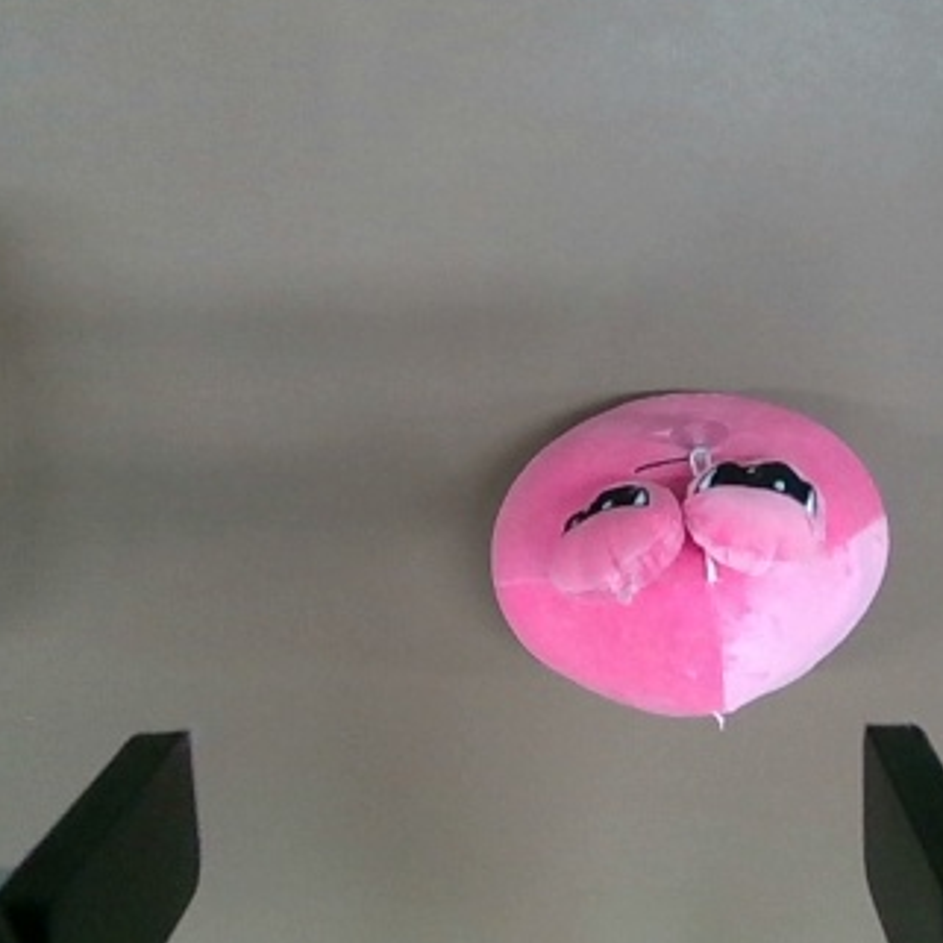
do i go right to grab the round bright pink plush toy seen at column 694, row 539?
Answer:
yes
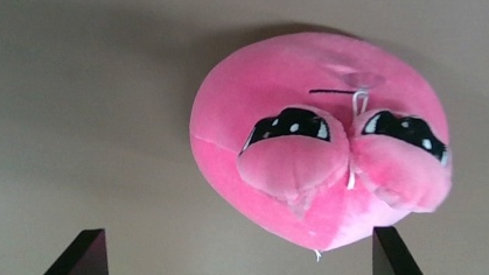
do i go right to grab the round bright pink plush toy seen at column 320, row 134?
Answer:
yes
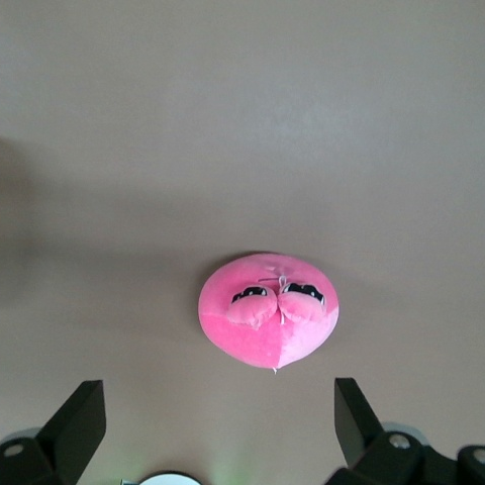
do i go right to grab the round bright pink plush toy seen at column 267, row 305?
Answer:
yes
